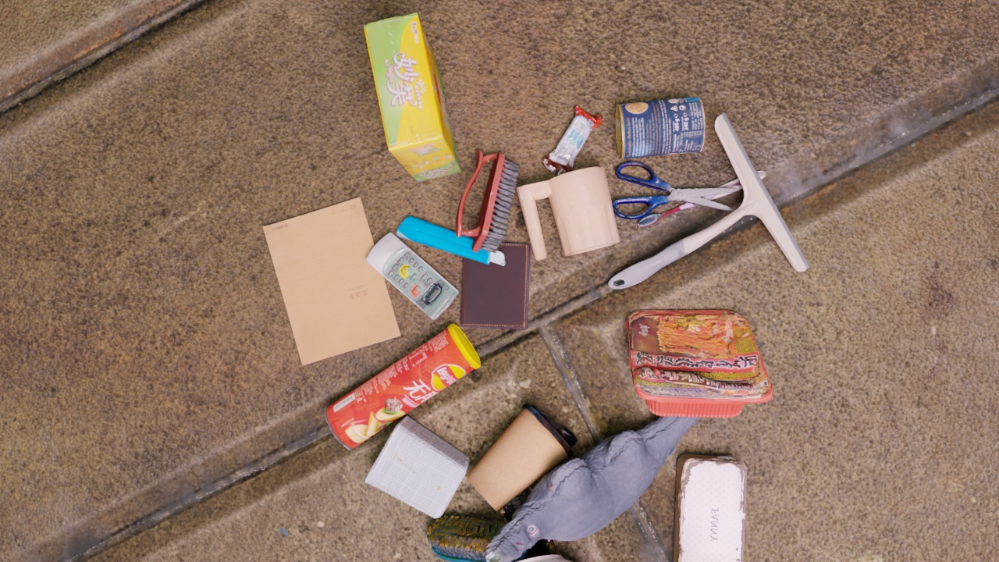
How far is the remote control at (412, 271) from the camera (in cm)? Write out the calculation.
Edge pixels: (375, 244), (448, 307)
True size across the line of sight ≈ 13.7 cm
Size in the image = sqrt((448 - 375)^2 + (307 - 244)^2) = 96 px
Focal length ≈ 720 px
Distance = focal length * true size / size in the image = 720 * 13.7 / 96 = 102.8 cm
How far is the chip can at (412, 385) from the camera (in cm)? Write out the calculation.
Edge pixels: (333, 433), (470, 341)
True size across the line of sight ≈ 22.7 cm
Size in the image = sqrt((470 - 333)^2 + (433 - 341)^2) = 165 px
Distance = focal length * true size / size in the image = 720 * 22.7 / 165 = 99.1 cm
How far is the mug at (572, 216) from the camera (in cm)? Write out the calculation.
Edge pixels: (524, 223), (611, 200)
True size across the line of sight ≈ 12.1 cm
Size in the image = sqrt((611 - 524)^2 + (223 - 200)^2) = 90 px
Distance = focal length * true size / size in the image = 720 * 12.1 / 90 = 96.8 cm
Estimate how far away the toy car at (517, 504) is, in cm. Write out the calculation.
Edge pixels: (524, 489), (542, 555)
True size across the line of sight ≈ 9.4 cm
Size in the image = sqrt((542 - 524)^2 + (555 - 489)^2) = 68 px
Distance = focal length * true size / size in the image = 720 * 9.4 / 68 = 99.5 cm
